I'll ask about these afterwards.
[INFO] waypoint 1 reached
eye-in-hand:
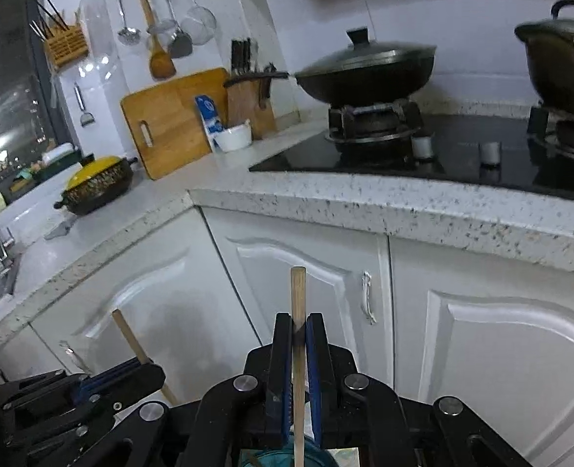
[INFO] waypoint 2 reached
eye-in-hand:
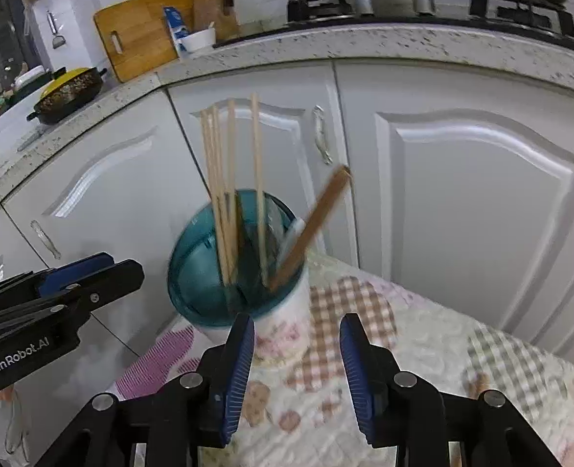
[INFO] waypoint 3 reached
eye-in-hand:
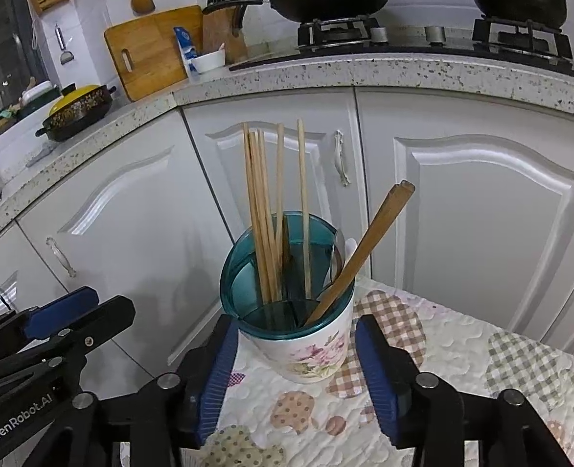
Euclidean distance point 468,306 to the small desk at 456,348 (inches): 13.1
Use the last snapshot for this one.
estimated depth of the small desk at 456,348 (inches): 10.9
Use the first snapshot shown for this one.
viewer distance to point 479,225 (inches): 9.9
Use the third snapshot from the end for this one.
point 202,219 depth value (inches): 26.8
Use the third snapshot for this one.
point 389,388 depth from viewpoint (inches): 2.9
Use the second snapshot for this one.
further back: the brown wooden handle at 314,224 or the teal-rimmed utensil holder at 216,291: teal-rimmed utensil holder
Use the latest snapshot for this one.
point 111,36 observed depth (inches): 26.2
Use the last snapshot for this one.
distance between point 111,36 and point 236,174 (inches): 24.8
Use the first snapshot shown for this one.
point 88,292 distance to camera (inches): 19.6
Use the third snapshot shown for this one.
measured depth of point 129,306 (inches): 5.9
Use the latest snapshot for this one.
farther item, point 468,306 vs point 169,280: point 169,280
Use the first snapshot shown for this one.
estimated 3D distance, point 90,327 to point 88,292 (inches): 3.1
